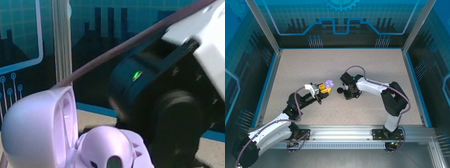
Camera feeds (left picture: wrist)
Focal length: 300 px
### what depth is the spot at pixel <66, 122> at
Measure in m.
Somewhere near 0.085 metres.

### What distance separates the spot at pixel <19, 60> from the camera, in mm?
Close to 830 millimetres.

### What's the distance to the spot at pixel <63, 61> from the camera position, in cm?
That's 95.3 centimetres.

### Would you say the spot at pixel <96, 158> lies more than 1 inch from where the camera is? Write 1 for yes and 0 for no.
1

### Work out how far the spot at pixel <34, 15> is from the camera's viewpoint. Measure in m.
I'd estimate 0.853 metres.

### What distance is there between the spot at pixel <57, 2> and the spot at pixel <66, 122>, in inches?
Somewhere around 34.2 inches.

